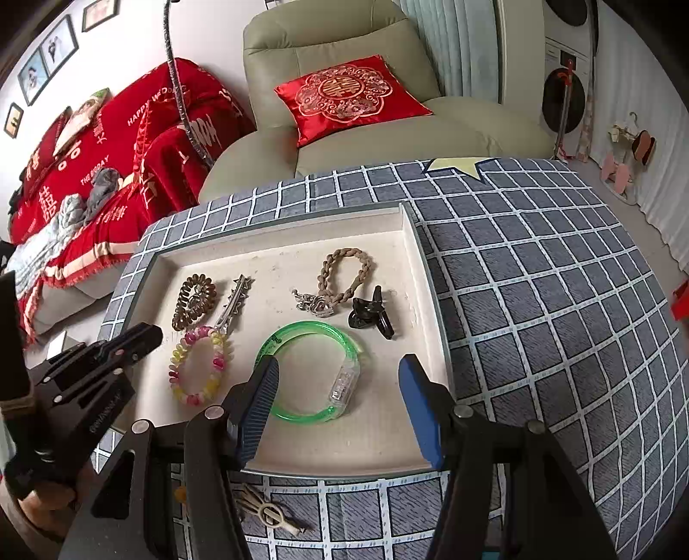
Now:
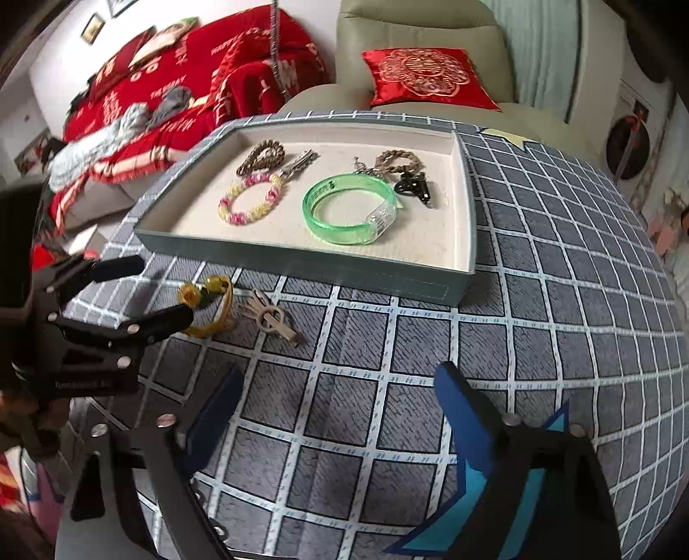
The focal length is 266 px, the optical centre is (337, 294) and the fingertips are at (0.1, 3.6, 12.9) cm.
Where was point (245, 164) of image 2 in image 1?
[178, 312]
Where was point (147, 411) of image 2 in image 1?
out of view
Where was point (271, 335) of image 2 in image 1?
[278, 528]
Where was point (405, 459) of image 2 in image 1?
out of view
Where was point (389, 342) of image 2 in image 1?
[385, 514]
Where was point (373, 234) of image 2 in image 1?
[341, 408]
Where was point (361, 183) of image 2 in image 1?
[310, 330]
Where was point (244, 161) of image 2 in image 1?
[176, 306]
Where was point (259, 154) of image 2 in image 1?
[189, 294]
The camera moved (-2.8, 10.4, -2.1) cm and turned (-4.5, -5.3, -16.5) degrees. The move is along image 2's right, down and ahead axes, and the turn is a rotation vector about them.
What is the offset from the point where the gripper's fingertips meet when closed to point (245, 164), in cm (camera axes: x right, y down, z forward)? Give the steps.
Same point in image 1: (178, 312)
Lens distortion: too large to triangulate
Estimated depth ~ 26.0 cm
Right of the camera ~ -10.4 cm
Down from the camera ~ -14.6 cm
Offset = (right, down, depth) - fingertips = (-10.4, -14.6, 26.0) - (0.1, 3.6, 12.9) = (-10.5, -18.2, 13.1) cm
Would closing now pinch that exact spot? no
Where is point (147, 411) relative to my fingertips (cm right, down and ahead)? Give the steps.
Same point in image 1: out of view, so can't triangulate
Estimated depth ~ 13.7 cm
Right of the camera ~ -13.3 cm
Down from the camera ~ 8.2 cm
Offset = (right, down, depth) - fingertips = (-13.3, 8.2, 13.7) - (0.1, 3.6, 12.9) = (-13.4, 4.6, 0.8) cm
Would closing now pinch that exact spot? no
